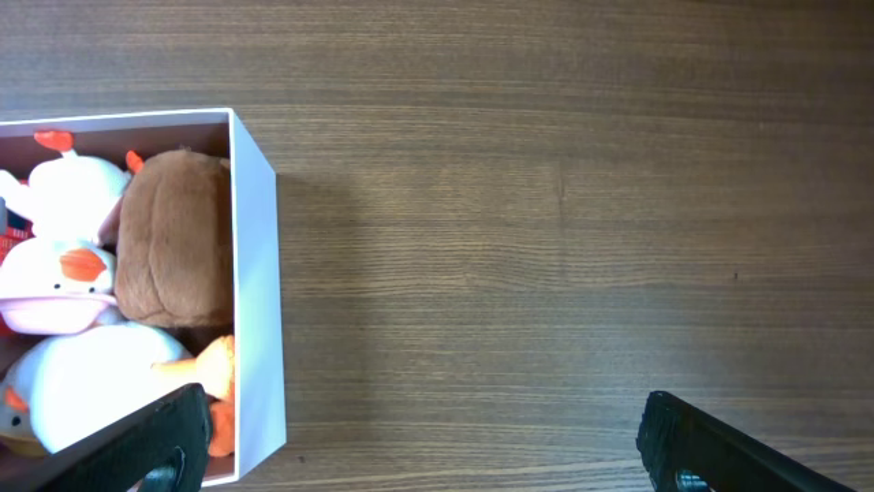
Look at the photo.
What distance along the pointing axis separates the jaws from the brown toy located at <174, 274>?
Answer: 0.13 metres
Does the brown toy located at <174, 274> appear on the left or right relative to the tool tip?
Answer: Left
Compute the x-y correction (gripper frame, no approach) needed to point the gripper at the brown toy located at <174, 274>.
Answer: Left 0.14 metres, down 0.04 metres
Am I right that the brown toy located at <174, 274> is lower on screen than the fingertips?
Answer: No
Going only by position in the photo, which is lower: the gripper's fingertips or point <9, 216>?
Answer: The gripper's fingertips
